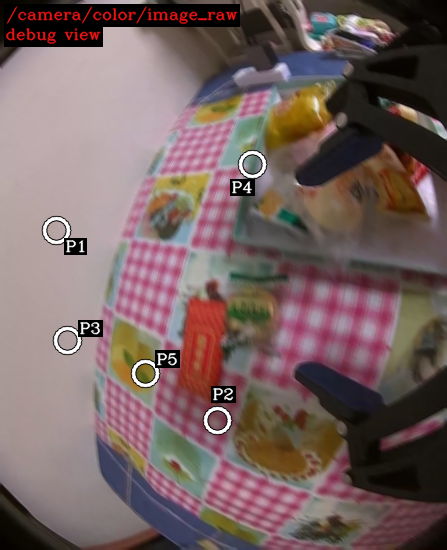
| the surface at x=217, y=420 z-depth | 20 cm. |
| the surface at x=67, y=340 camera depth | 28 cm. |
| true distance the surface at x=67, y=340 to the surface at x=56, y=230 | 19 cm. |
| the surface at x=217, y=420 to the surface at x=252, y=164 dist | 30 cm. |
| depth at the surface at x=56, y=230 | 24 cm. |
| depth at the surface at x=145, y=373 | 26 cm. |
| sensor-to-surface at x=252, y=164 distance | 22 cm. |
